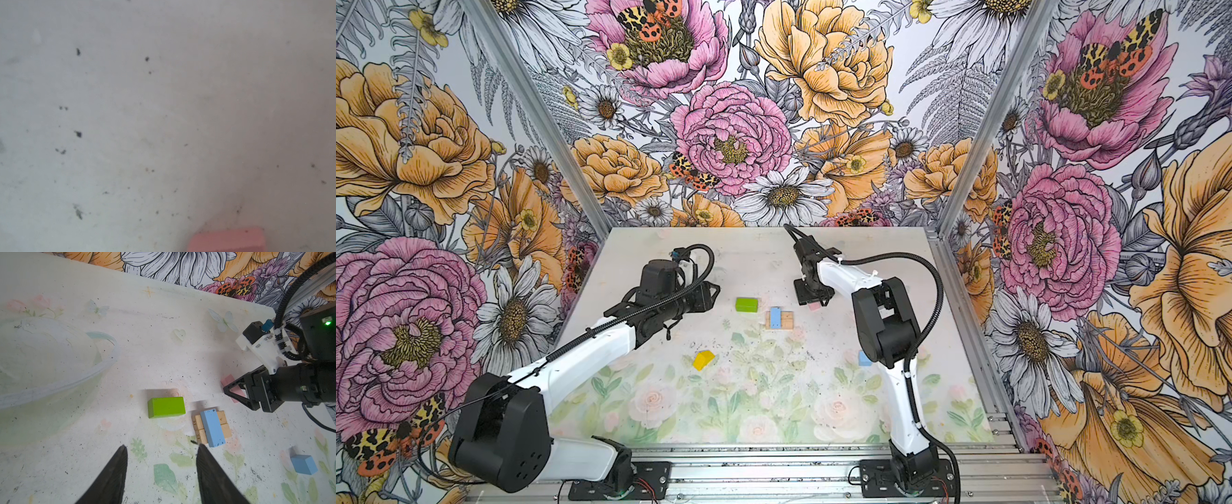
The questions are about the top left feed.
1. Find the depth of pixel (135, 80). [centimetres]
9.7 centimetres.
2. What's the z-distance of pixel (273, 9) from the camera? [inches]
3.3 inches.
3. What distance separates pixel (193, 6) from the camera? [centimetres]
9.1 centimetres.
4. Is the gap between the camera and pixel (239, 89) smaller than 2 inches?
No.
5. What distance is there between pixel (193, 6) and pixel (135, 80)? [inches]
1.3 inches.
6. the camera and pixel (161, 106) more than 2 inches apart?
Yes.
